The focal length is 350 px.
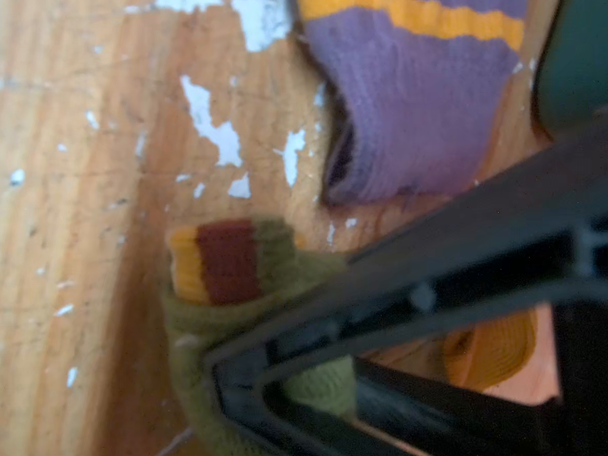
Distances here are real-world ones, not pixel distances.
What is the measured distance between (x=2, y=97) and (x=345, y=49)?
70mm

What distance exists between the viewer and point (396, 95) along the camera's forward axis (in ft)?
0.309

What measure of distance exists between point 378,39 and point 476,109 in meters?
0.052

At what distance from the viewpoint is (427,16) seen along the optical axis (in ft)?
0.351

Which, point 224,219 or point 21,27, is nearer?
point 21,27

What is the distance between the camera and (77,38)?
62 millimetres

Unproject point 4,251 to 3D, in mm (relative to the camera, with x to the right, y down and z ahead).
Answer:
(-57, 4, 60)

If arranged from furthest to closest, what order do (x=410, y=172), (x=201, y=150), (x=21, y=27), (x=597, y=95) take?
(x=597, y=95) > (x=410, y=172) > (x=201, y=150) > (x=21, y=27)

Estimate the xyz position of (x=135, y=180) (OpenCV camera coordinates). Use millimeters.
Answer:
(-37, -10, 73)

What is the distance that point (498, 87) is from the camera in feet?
0.419

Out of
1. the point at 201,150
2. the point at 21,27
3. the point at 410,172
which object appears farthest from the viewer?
the point at 410,172

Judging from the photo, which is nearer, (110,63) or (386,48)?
(110,63)

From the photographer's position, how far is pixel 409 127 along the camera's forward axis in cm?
9.9

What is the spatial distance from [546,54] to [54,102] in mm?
201

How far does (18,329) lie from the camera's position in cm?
6.4

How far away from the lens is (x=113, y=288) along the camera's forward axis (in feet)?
0.243

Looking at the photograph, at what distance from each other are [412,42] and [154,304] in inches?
3.79

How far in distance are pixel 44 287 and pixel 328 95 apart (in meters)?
0.085

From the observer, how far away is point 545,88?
17.5 cm

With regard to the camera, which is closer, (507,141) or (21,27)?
(21,27)

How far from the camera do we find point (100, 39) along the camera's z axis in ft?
0.211

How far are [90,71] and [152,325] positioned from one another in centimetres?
5.4

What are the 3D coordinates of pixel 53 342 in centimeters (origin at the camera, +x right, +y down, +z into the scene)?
(-5.4, 2.3, 6.8)
